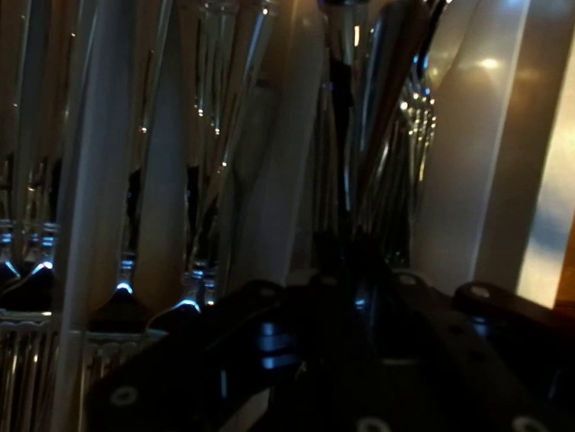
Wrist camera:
Q1. Need the farther of the spoon at 344,173 and pixel 389,397 from the camera. Format: JSON
A1. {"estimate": "spoon at 344,173"}

Q2. What's the z-distance of pixel 217,45 from the camera? I need it in millimetres. Roughly is fine. Format: JSON
A2. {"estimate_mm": 161}

Q3. What is the distance between the camera and pixel 90,360? I need it in millimetres. Roughly is fine. Format: JSON
A3. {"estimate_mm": 152}

Q4. Find the distance between pixel 229,178 and the camera. I need it in millimetres. Roughly is fine. Format: JSON
A4. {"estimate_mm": 168}

Q5. Work out how far pixel 513,81 is from the camera's viewpoint. I need it in millimetres. Roughly is fine. Format: JSON
A5. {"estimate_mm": 167}

Q6. What distance separates pixel 530,213 from the camera? I need it in millimetres. Roughly is fine. Format: JSON
A6. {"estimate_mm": 155}

Q7. distance from camera to pixel 532,80? I need it in millimetres. Roughly is fine. Format: JSON
A7. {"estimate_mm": 161}

